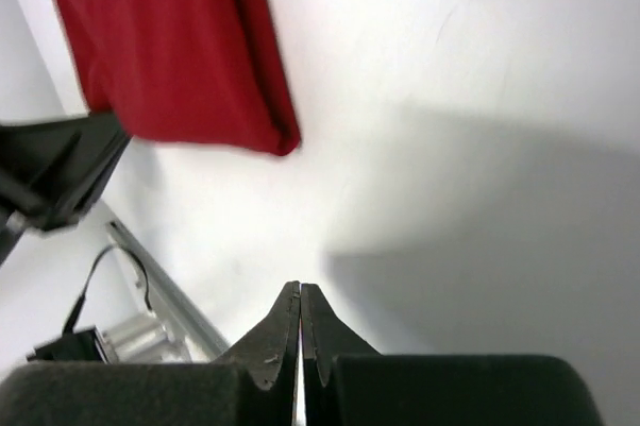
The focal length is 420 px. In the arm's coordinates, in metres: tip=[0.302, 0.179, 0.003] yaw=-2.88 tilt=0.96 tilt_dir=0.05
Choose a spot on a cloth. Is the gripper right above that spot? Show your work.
Cloth: pixel (204, 16)
Spot straight below the gripper: (335, 265)
Error right in the picture ≈ -0.055 m
Error up in the picture ≈ 0.079 m
Picture right, in the arm's axes = (cos(yaw), sin(yaw)) = (cos(-2.88), sin(-2.88)) = (-0.966, -0.259)
Picture up, in the arm's axes = (-sin(yaw), cos(yaw)) = (0.259, -0.966)
Move = error right × picture right + error up × picture up = -0.055 × (-0.966, -0.259) + 0.079 × (0.259, -0.966) = (0.074, -0.062) m
Goal = tip + move = (0.302, 0.179) + (0.074, -0.062) = (0.376, 0.117) m
Distance to move = √(0.074² + (-0.062)²) = 0.097 m
Lined up (within 0.02 m)? 0.097 ≥ 0.02, so no
